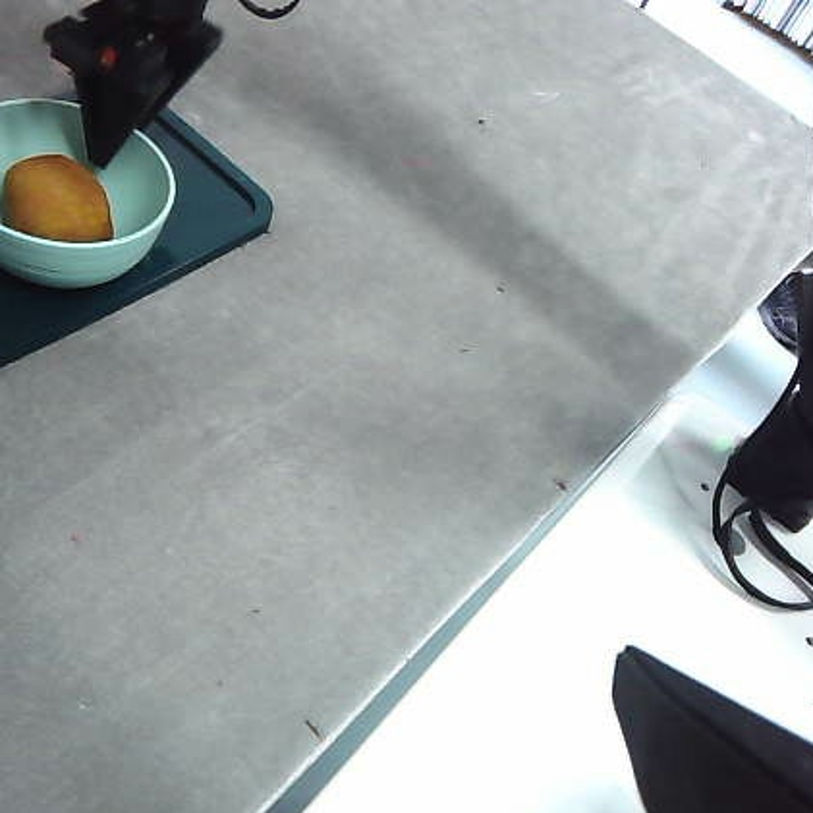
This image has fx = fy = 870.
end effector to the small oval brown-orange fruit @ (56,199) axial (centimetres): 38.5
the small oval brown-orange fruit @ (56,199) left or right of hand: left
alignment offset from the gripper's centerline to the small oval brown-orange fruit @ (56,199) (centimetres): left by 12.7 and up by 3.9
